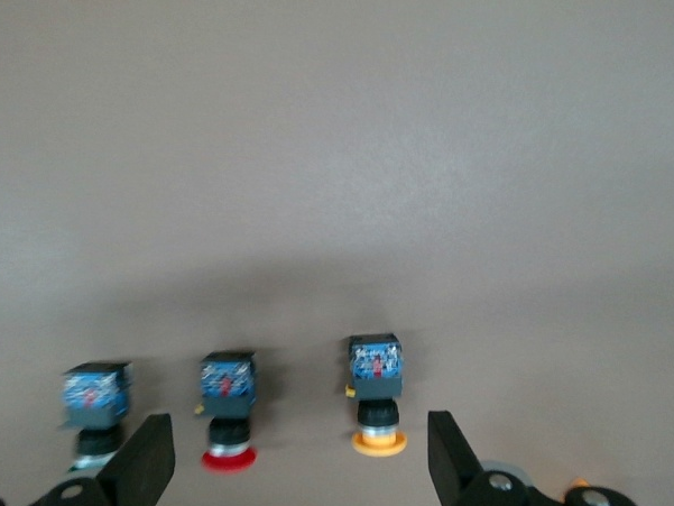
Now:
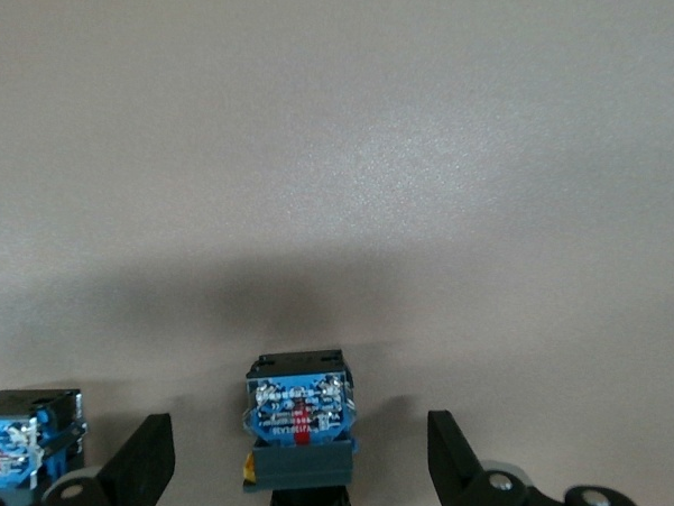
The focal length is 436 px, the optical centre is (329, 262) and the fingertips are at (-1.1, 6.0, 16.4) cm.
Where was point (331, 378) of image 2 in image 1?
[391, 346]
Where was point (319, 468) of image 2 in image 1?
[384, 389]
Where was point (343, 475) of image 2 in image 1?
[397, 392]
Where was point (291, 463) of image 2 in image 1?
[372, 386]
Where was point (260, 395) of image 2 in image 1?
[358, 354]
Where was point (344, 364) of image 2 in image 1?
[397, 339]
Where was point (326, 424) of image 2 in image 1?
[390, 368]
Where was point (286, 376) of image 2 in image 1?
[370, 344]
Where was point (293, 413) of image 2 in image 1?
[374, 363]
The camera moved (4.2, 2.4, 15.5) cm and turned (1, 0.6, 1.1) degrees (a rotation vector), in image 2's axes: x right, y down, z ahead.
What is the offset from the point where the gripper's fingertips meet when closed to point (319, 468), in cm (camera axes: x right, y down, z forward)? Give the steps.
In image 1: (384, 389)
Lens distortion: small
With the camera's turn undone = (384, 389) rotated by (-1, -0.6, -1.1) degrees = (382, 396)
Disparity in y = 396 - 468 = -72 px
Pixels from centre = 396 - 262 = 134 px
Depth = (focal length × move down - pixels from centre × move ahead) / disparity = (436 × 2.4 - 134 × 15.5) / (-72) = (1046.4 - 2077) / (-72) = -1030.6 / (-72) = 14.3 cm
Right of the camera = (x - centre x) × depth / focal length = (319 - 329) × 14.3 / 436 = -0.3 cm
Down from the camera = (y - centre y) × depth / focal length = (468 - 262) × 14.3 / 436 = 6.8 cm
Offset = (right, down, depth) - fingertips = (-0.3, 6.8, 14.3) - (-1.1, 6.0, 16.4) = (0.8, 0.8, -2.1) cm
Between the fingers? yes
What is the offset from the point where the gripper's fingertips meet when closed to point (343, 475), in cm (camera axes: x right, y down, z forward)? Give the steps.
In image 1: (397, 392)
Lens distortion: small
With the camera's turn undone = (397, 392) rotated by (-1, -0.6, -1.1) degrees = (395, 399)
Disparity in y = 399 - 475 = -76 px
Pixels from centre = 399 - 262 = 137 px
Depth = (focal length × move down - pixels from centre × move ahead) / disparity = (436 × 2.4 - 137 × 15.5) / (-76) = (1046.4 - 2123.5) / (-76) = -1077.1 / (-76) = 14.2 cm
Right of the camera = (x - centre x) × depth / focal length = (343 - 329) × 14.2 / 436 = 0.5 cm
Down from the camera = (y - centre y) × depth / focal length = (475 - 262) × 14.2 / 436 = 6.9 cm
Offset = (right, down, depth) - fingertips = (0.5, 6.9, 14.2) - (-1.1, 6.0, 16.4) = (1.6, 0.9, -2.2) cm
Between the fingers? yes
